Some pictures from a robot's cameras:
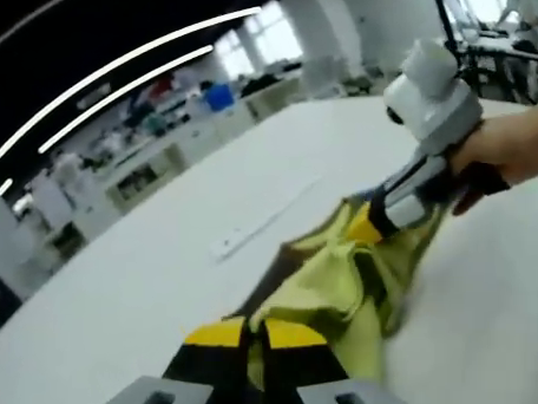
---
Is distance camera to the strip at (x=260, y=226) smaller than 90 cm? yes
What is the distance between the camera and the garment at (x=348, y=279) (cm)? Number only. 17.5
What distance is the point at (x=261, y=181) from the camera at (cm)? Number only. 56.4
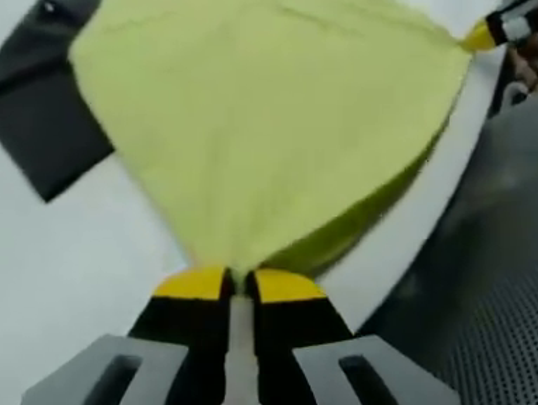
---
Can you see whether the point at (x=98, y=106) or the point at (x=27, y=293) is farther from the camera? point at (x=98, y=106)
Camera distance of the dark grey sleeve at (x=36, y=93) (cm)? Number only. 17.9
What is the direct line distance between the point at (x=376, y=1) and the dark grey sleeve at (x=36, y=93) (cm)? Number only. 37.2
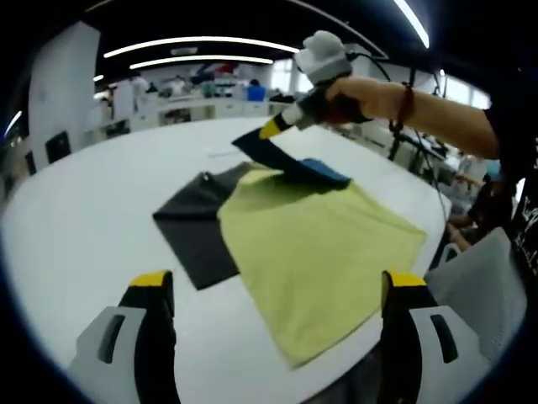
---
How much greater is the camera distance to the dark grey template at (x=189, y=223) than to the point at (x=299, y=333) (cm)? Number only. 12.1
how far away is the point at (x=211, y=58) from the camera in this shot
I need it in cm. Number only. 447.3
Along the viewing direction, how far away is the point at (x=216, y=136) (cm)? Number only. 69.0
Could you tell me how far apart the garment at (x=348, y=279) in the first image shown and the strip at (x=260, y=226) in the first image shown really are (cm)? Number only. 25.3
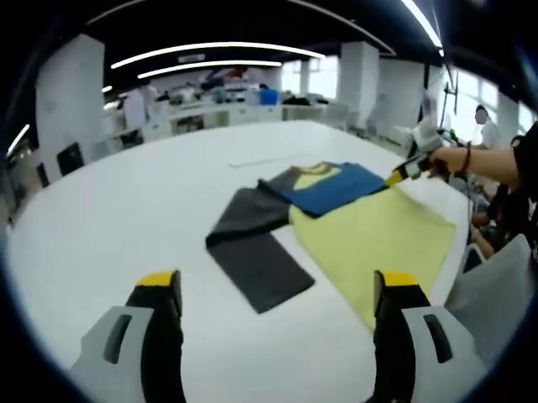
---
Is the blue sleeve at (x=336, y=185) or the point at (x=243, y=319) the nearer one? point at (x=243, y=319)
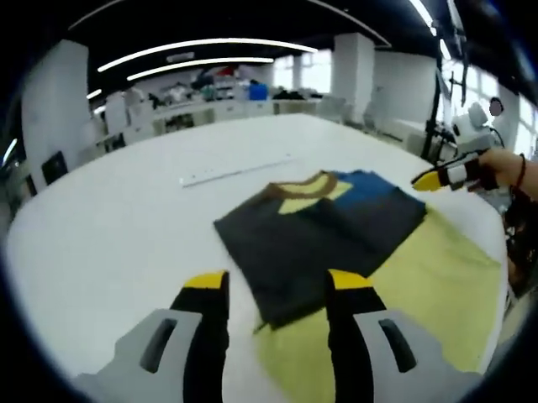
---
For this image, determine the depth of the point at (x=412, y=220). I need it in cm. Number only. 22.4
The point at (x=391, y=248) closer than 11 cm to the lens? no
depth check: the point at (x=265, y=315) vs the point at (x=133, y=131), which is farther point at (x=133, y=131)
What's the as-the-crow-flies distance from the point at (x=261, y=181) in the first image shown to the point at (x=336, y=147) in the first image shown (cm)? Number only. 18.9
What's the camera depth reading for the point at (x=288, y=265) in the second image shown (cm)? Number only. 14.8
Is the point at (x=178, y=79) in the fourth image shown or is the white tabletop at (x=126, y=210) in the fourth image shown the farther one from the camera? point at (x=178, y=79) in the fourth image shown
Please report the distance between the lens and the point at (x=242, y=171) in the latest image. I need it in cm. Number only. 36.4
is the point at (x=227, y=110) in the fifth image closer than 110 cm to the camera no
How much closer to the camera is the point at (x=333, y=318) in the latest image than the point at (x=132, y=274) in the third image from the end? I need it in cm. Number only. 9.9
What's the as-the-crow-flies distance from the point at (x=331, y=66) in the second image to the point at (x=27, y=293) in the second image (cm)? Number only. 27.1
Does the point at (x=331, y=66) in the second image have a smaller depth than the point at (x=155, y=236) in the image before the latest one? yes
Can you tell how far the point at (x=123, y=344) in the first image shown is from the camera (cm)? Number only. 28.9
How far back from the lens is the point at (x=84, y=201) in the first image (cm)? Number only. 169.5
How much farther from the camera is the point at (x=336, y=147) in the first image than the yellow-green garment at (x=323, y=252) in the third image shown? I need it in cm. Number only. 29.8
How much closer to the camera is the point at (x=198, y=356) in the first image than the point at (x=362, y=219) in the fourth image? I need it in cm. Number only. 24.9
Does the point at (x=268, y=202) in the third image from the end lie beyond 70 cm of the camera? no
